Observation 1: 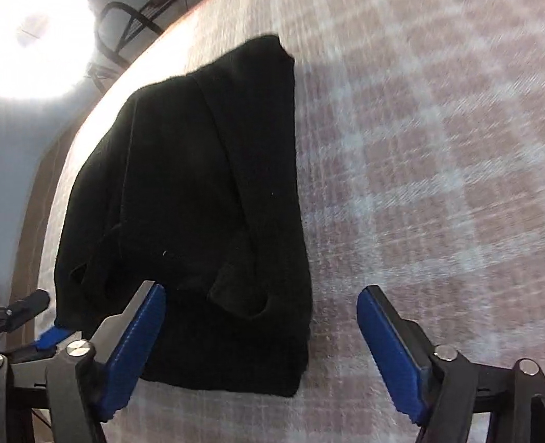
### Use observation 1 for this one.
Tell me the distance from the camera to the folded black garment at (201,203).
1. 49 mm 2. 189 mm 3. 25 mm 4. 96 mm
2. 189 mm

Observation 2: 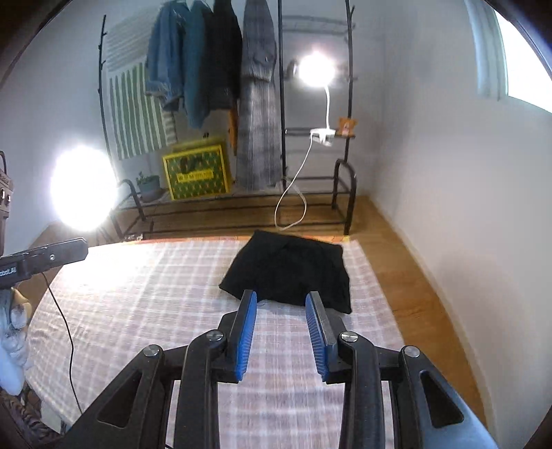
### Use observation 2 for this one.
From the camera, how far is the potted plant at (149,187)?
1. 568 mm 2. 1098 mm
2. 1098 mm

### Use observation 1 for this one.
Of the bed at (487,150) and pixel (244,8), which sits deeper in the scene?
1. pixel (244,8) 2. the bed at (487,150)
1. pixel (244,8)

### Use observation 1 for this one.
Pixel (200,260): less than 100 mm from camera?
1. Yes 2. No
2. No

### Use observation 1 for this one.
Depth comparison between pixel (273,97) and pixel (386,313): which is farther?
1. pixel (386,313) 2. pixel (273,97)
2. pixel (273,97)

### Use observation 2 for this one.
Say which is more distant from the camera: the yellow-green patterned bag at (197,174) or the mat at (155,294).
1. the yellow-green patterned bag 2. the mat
1. the yellow-green patterned bag

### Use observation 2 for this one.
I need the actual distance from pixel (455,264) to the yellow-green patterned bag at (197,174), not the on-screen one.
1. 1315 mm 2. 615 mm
1. 1315 mm

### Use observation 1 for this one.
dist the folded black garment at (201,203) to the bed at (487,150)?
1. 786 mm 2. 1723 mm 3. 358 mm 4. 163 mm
4. 163 mm

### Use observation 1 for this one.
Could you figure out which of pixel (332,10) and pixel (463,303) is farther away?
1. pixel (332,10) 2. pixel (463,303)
1. pixel (332,10)

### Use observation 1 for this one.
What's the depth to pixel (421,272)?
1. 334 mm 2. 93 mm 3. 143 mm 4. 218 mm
3. 143 mm

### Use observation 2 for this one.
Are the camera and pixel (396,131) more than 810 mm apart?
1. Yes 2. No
1. Yes

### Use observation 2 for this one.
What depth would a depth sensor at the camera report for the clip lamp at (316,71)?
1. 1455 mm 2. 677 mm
2. 677 mm

